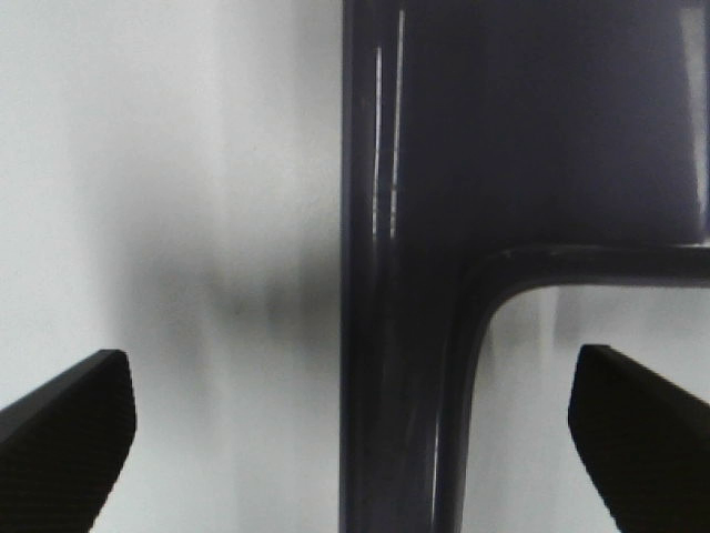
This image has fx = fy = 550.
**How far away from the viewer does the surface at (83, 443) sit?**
Looks like 9.9 cm.

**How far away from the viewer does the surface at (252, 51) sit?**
Looks like 13.4 cm.

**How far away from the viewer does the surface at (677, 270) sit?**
Looks like 13.8 cm.

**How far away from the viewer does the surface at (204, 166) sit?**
Looks like 14.1 cm.

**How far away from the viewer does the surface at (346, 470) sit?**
Looks like 16.1 cm.

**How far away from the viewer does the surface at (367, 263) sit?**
Looks like 14.5 cm.

